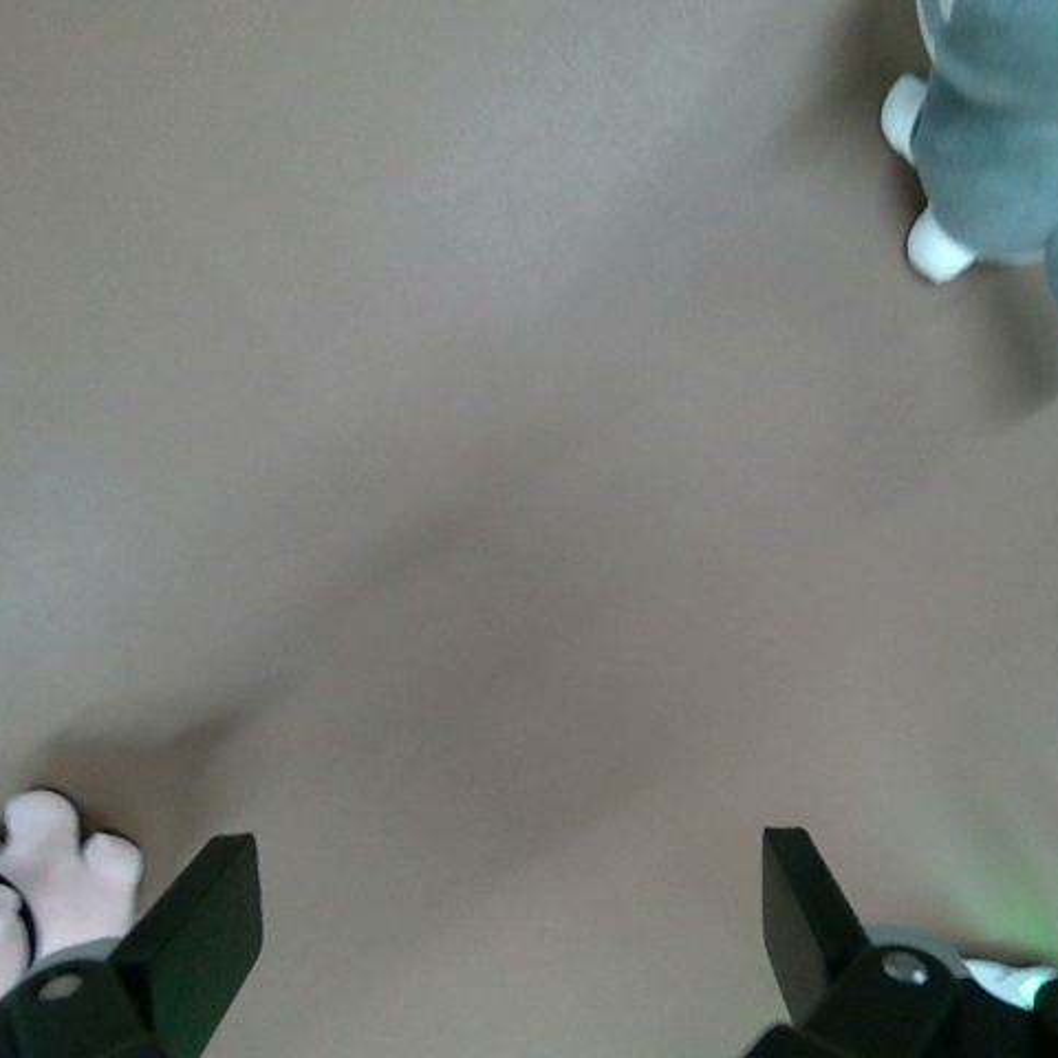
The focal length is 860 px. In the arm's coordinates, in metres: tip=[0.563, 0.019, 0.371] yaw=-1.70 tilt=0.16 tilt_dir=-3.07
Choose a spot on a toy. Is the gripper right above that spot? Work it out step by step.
Toy: at (1015, 137)
Spot straight below the gripper: (522, 465)
Offset right in the picture: about 0.240 m
Offset up in the picture: about 0.171 m
Picture right, in the arm's axes = (cos(yaw), sin(yaw)) = (cos(-1.70), sin(-1.70)) = (-0.129, -0.992)
Picture up, in the arm's axes = (-sin(yaw), cos(yaw)) = (0.992, -0.129)
Move = offset right * picture right + offset up * picture up = 0.240 * (-0.129, -0.992) + 0.171 * (0.992, -0.129) = (0.139, -0.260) m
Target = tip + move = (0.563, 0.019) + (0.139, -0.260) = (0.702, -0.241) m
Distance to move = sqrt(0.139^2 + (-0.260)^2) = 0.295 m
Lined up (within 0.02 m)? 0.295 >= 0.02, so no
